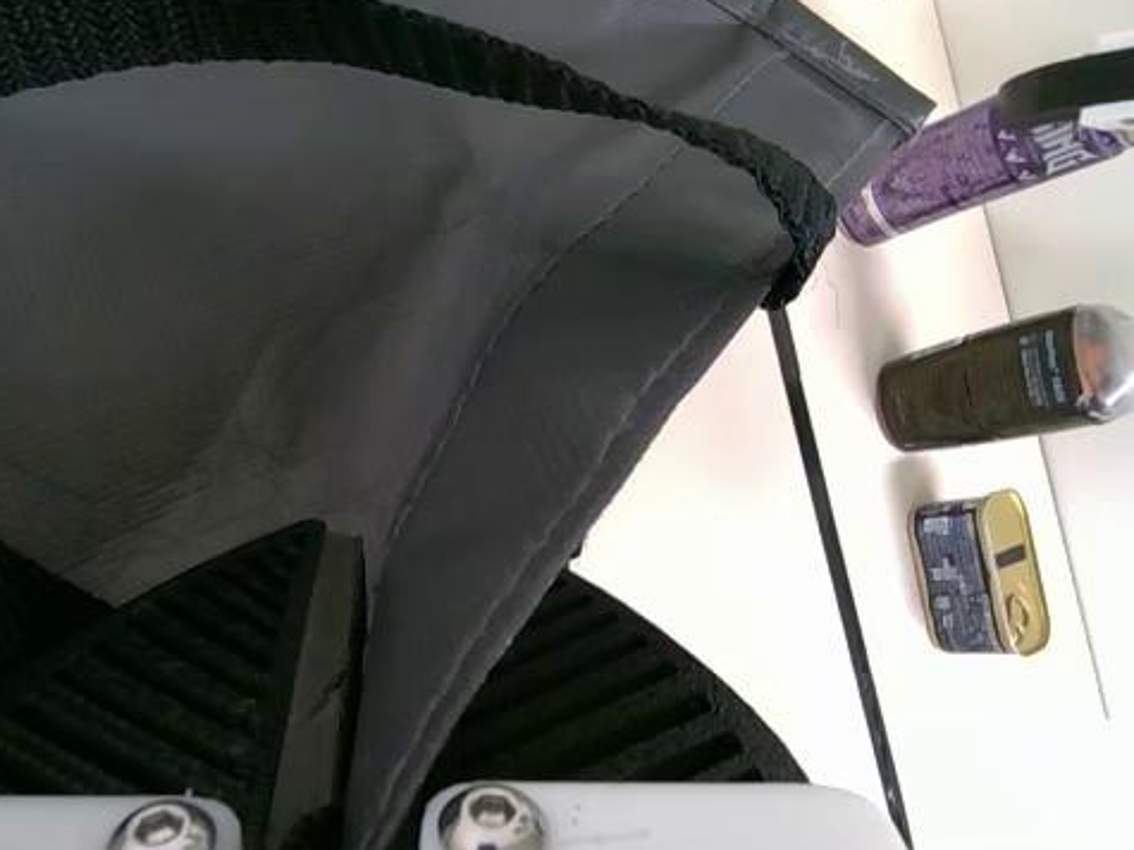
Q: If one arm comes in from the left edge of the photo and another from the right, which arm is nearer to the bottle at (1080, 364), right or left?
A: right
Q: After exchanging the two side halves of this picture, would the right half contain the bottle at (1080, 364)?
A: no
